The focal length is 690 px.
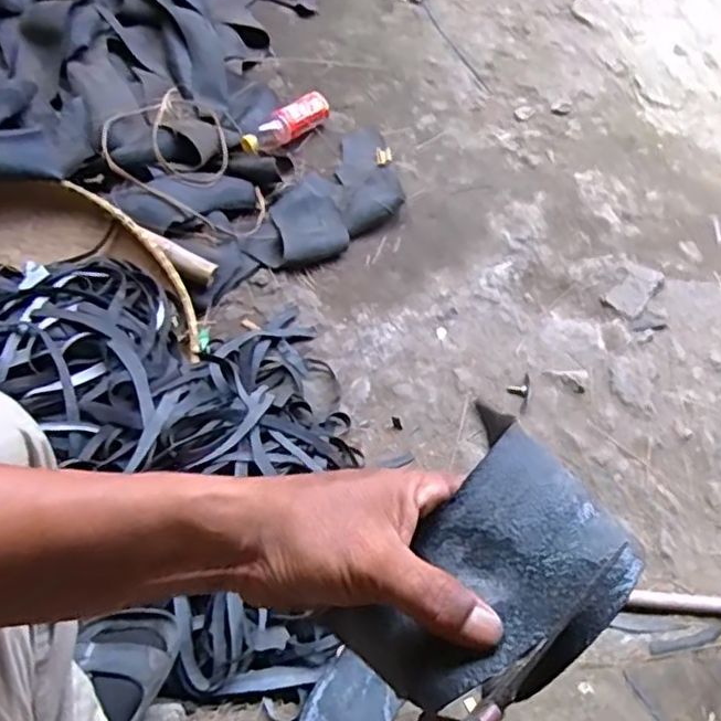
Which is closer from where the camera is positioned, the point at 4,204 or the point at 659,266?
the point at 4,204

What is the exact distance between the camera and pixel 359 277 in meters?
1.134

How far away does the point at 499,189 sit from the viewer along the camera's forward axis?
4.124 feet

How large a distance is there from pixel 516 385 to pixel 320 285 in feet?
1.139

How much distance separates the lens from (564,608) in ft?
1.014

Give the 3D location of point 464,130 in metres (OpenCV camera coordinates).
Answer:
(0.200, -0.439, 1.336)

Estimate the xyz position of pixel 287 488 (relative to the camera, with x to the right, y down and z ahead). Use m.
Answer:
(-0.034, 0.061, 0.327)

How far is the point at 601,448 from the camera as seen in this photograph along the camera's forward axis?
0.952 m

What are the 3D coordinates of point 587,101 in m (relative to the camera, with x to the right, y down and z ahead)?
(0.458, -0.521, 1.394)

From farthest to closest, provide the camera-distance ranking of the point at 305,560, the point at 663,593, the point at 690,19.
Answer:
the point at 690,19 > the point at 663,593 > the point at 305,560

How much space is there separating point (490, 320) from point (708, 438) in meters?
0.365

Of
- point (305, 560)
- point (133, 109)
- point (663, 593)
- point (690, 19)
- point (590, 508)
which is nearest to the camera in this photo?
point (305, 560)

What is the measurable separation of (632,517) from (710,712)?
0.859 ft

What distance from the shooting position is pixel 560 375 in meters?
1.039

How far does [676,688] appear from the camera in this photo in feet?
2.501

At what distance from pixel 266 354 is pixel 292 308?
95mm

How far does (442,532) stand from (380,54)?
4.221 ft

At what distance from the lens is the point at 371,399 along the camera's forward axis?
985 millimetres

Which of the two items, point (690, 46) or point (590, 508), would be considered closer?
point (590, 508)

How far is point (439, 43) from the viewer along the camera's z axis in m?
1.431

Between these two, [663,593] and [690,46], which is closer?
[663,593]

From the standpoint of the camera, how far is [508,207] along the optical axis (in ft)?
4.039

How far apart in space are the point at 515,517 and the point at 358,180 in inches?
38.30
